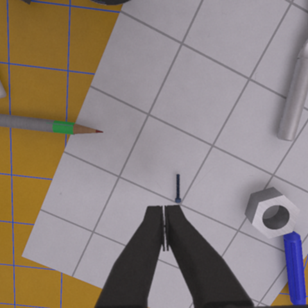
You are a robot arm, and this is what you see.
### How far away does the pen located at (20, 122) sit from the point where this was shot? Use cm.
~17.9 centimetres.

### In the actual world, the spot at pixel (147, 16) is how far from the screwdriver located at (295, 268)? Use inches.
~8.8 inches.

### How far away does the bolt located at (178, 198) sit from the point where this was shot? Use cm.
~19.7 centimetres.

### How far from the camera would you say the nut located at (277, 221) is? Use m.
~0.196 metres.

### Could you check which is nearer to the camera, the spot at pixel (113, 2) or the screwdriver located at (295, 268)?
The spot at pixel (113, 2).

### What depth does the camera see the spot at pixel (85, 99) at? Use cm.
~18.3 centimetres.

